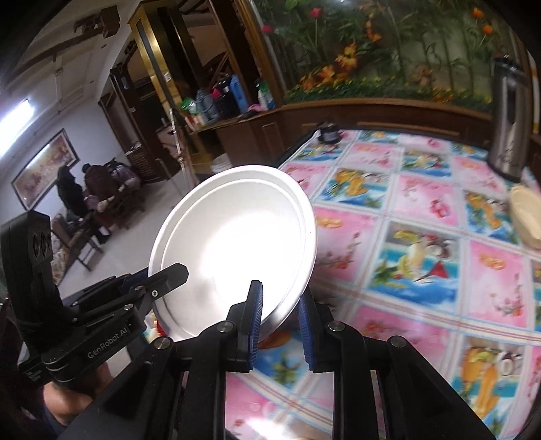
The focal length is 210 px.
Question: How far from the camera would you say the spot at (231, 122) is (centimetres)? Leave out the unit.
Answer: 145.7

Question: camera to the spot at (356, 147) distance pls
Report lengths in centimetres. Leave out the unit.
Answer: 51.0

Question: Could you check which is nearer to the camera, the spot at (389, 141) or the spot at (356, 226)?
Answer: spot at (356, 226)

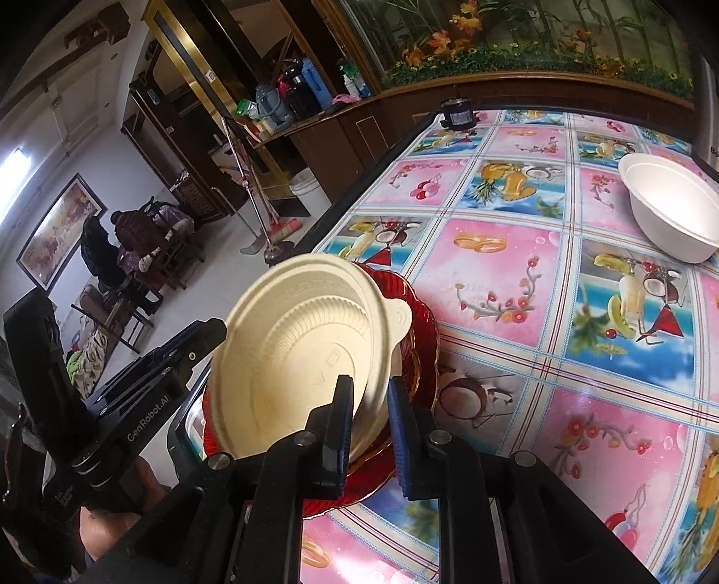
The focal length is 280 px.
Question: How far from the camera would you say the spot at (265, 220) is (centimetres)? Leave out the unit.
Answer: 232.7

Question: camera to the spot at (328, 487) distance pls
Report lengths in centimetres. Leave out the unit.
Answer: 6.2

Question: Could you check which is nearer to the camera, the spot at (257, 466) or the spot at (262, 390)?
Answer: spot at (257, 466)

